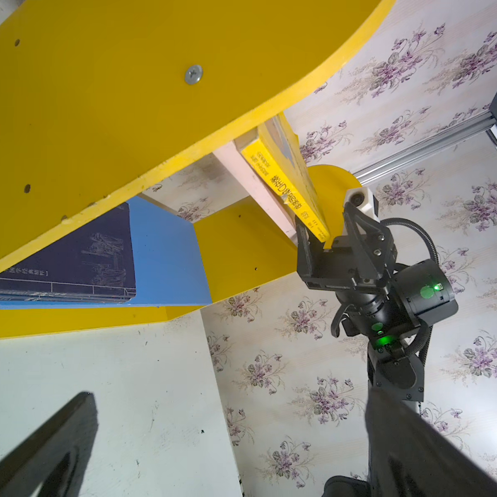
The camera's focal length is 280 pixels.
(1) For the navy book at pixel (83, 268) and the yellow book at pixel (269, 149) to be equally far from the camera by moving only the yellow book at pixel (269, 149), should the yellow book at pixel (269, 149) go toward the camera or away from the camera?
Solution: Away from the camera.
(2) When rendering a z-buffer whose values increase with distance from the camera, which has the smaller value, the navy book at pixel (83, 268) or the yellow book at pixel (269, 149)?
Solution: The yellow book.
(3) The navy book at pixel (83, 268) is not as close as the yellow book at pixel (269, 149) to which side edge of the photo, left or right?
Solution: Right.
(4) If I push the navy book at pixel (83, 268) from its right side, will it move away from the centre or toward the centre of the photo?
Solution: Away from the centre.
